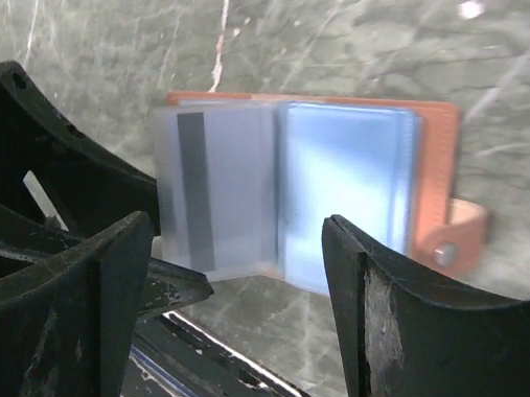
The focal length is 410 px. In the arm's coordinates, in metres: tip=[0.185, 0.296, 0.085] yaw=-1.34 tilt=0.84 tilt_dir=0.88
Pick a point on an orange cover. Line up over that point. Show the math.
Orange cover: at (450, 228)
Going straight down, the gripper lands at: (316, 182)
Offset right in the picture: about 0.059 m
Offset up in the picture: about -0.015 m
Picture right, in the arm's axes = (cos(yaw), sin(yaw)) = (cos(-1.34), sin(-1.34)) = (0.229, -0.973)
Picture up, in the arm's axes = (-sin(yaw), cos(yaw)) = (0.973, 0.229)
Move = offset right * picture right + offset up * picture up = 0.059 * (0.229, -0.973) + (-0.015) * (0.973, 0.229) = (-0.001, -0.061) m
Target = tip + move = (0.185, 0.296) + (-0.001, -0.061) = (0.184, 0.235) m
Length of the move = sqrt((-0.001)^2 + (-0.061)^2) = 0.061 m
Lined up before the move (within 0.02 m)? 0.061 >= 0.02, so no
